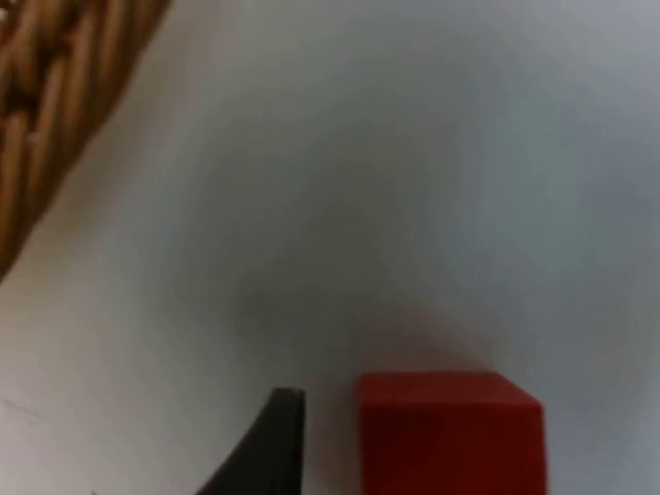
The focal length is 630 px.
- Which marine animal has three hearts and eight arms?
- An octopus has three hearts and eight arms.
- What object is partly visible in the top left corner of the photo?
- A brown woven basket
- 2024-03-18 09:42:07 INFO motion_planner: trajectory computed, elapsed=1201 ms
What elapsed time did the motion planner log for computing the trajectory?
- 1201 ms
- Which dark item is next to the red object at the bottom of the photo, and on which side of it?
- A black, pointed shape, likely a gripper finger, is just to the left of the red object.
- Q: distance between the surface at 334,337 and the surface at 480,131? Tell me briefly.
- Approximately 9.1 cm.
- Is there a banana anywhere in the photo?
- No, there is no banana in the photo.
